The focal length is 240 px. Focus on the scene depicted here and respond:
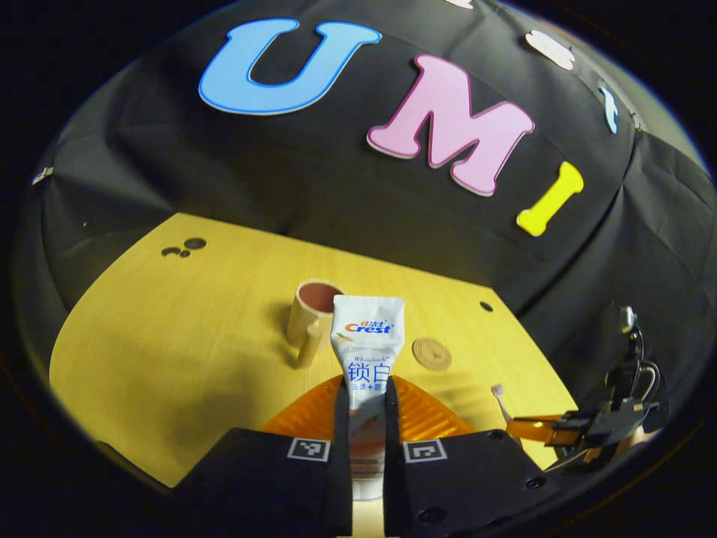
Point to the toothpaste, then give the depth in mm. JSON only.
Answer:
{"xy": [367, 359], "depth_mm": 129}

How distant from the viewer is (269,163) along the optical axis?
44.3 centimetres

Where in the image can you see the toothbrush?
(498, 394)

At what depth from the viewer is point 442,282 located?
0.709m

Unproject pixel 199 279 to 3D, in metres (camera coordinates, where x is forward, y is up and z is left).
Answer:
(0.385, -0.019, 0.304)

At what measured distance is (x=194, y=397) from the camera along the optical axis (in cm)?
20.6

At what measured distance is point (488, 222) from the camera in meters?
0.584

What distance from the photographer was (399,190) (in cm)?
51.3

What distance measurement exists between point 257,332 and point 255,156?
0.398 meters

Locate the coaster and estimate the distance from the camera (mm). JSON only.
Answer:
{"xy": [432, 353], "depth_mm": 427}

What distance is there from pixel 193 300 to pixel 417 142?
549 millimetres

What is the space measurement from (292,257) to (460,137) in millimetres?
499

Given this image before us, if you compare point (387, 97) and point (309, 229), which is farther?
point (309, 229)

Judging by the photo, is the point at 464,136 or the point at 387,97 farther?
the point at 464,136

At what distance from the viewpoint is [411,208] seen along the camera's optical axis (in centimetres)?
55.0

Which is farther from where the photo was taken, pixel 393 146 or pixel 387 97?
pixel 393 146

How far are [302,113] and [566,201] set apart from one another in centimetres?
80.5

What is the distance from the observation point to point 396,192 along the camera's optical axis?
517 mm

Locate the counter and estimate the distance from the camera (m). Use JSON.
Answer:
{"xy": [191, 329], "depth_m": 0.292}

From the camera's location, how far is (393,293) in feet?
1.884

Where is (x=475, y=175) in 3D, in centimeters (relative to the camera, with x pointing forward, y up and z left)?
(48.0, 25.6, -27.3)

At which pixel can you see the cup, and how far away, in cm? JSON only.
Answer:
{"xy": [313, 311], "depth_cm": 29.7}
